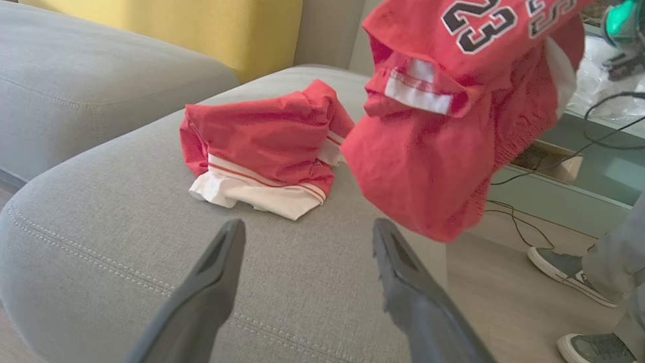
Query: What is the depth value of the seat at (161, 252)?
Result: 31.7 centimetres
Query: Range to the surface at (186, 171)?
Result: 40.8 centimetres
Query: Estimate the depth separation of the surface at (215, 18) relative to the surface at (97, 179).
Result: 58.4 centimetres
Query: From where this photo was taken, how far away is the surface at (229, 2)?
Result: 93.5 centimetres
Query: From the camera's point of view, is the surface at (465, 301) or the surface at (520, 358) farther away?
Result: the surface at (465, 301)
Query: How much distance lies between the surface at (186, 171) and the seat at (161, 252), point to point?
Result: 12.4 centimetres
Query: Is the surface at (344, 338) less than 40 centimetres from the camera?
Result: yes
